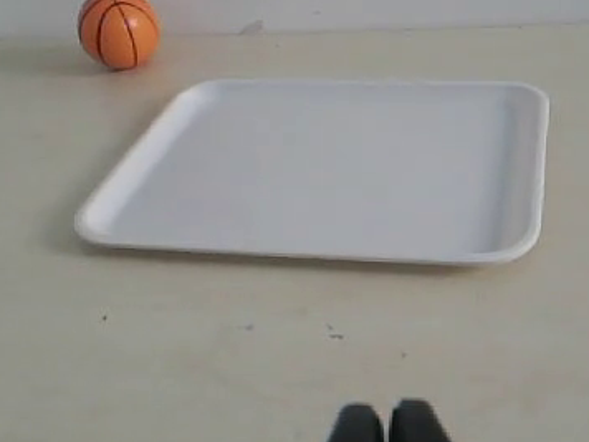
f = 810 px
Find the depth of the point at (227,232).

464 millimetres.

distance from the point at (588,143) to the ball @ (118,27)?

362 millimetres.

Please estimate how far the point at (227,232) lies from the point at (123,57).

250 millimetres.

